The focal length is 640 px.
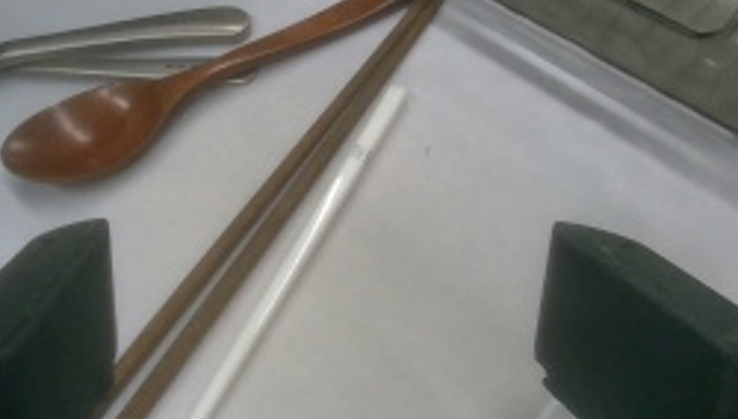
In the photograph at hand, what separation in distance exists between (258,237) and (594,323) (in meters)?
0.15

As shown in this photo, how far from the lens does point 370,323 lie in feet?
0.70

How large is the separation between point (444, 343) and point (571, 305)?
0.384 feet

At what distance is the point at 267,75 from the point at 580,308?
0.19 m

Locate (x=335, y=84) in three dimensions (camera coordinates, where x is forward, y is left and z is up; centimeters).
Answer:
(25.6, 1.4, 5.0)

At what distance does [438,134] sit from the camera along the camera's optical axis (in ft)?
0.80

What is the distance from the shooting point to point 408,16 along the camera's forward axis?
267 millimetres

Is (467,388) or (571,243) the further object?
(467,388)

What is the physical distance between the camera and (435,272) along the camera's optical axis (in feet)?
0.72

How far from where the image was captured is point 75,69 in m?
0.26

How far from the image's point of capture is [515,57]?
25.8 centimetres

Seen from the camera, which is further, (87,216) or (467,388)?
(87,216)

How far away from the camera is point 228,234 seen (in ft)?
0.74

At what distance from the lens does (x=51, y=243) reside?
0.08 metres

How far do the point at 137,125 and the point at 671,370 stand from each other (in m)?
0.20

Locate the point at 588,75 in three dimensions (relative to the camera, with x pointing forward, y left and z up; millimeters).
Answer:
(252, -80, 50)

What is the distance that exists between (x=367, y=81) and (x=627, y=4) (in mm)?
91

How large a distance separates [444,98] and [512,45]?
0.118ft

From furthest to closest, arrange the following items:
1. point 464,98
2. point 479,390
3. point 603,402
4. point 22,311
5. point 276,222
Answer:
1. point 464,98
2. point 276,222
3. point 479,390
4. point 603,402
5. point 22,311

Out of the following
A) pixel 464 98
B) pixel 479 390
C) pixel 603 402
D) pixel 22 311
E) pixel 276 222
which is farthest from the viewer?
pixel 464 98

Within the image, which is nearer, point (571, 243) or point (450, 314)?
point (571, 243)

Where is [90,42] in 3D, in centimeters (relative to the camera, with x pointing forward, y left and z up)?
(26.1, 12.0, 7.2)

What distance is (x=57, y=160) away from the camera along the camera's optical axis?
0.732 ft
